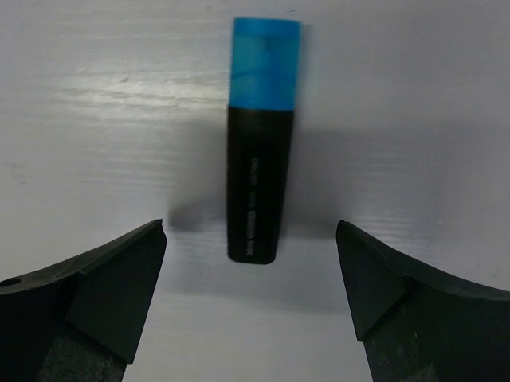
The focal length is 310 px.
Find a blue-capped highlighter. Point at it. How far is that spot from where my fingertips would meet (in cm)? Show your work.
Where the fingertips would meet: at (249, 228), depth ≈ 14.9 cm
Blue-capped highlighter: at (264, 43), depth ≈ 11.5 cm
Ahead = object depth − fingertip depth = 11.5 − 14.9 = -3.4 cm
Right of the fingertips ≈ 0.7 cm
Down from the fingertips ≈ -7.3 cm
Distance = √(ahead² + right² + down²) = √((-3.4)² + 0.7² + (-7.3)²) = 8.1 cm
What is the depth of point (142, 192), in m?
0.151
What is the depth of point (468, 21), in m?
0.121
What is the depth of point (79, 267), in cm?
8.8
